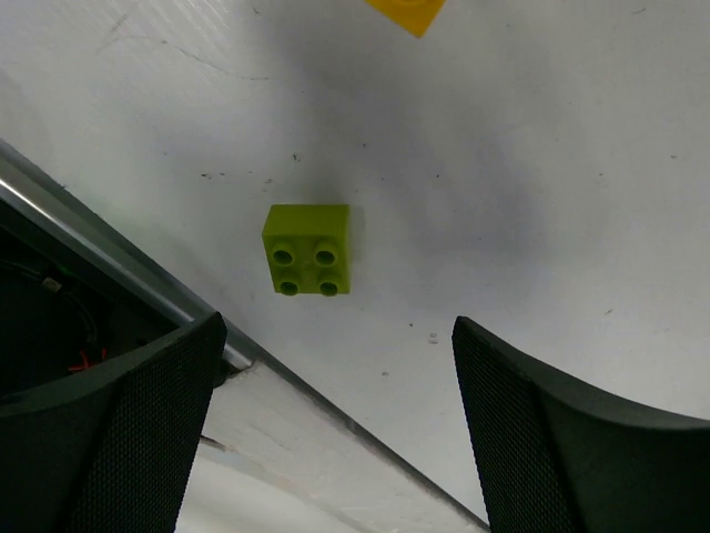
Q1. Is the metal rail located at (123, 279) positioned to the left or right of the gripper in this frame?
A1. Easy: left.

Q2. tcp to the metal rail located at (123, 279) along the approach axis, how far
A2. Around 4.2 cm to go.

